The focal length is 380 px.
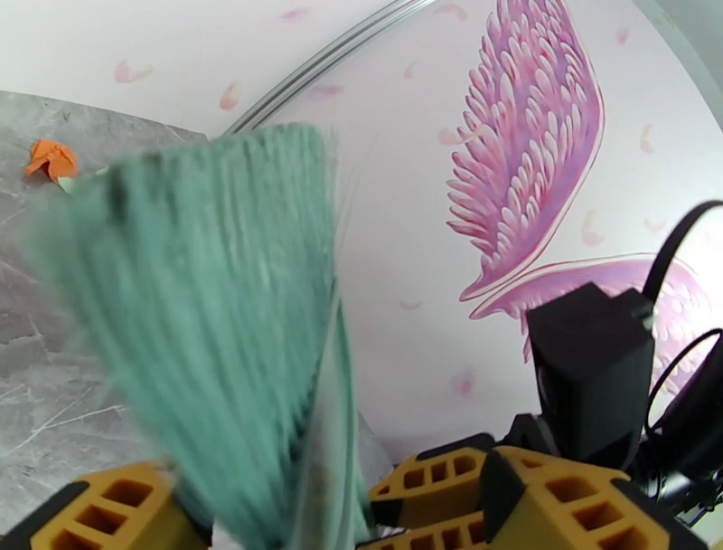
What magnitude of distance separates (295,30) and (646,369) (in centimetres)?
65.6

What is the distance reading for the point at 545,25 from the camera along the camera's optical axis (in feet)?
1.650

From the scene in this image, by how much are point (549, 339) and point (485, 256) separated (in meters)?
0.519

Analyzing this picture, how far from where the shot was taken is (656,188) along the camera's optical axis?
478mm

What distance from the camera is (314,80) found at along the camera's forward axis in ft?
2.124

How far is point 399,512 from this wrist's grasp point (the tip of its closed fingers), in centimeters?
8.6

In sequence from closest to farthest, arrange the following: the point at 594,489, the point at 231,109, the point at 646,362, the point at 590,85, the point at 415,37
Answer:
the point at 594,489 → the point at 646,362 → the point at 590,85 → the point at 415,37 → the point at 231,109

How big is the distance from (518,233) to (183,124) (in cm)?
61.1

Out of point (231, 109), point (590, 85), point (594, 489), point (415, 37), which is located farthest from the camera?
point (231, 109)

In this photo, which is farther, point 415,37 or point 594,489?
point 415,37

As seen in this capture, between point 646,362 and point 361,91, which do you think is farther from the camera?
point 361,91

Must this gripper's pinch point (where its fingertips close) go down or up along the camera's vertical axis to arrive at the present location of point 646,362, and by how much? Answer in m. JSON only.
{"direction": "up", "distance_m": 0.025}

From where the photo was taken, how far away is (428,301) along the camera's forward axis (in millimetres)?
638

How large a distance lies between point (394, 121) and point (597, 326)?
0.595m

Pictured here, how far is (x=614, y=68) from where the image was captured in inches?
18.56

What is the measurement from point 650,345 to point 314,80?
71.3 centimetres

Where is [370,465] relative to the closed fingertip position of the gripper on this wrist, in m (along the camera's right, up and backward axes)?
(0.026, -0.240, -0.463)

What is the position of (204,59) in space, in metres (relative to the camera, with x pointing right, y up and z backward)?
(-0.230, 0.345, -0.476)

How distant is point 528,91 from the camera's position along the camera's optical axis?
53.8cm

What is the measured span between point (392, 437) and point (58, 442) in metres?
0.595

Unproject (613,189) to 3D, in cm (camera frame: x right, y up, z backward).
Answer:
(43.9, 15.7, -51.1)

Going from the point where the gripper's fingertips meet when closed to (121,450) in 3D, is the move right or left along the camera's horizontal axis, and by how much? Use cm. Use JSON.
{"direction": "left", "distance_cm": 19.7}

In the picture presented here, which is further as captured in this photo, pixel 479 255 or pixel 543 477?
pixel 479 255

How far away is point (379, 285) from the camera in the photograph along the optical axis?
66.2 cm

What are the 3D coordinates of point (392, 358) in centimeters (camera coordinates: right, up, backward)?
(7.0, -13.4, -66.8)

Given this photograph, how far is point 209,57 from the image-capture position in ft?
1.569

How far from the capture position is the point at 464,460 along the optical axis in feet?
0.523
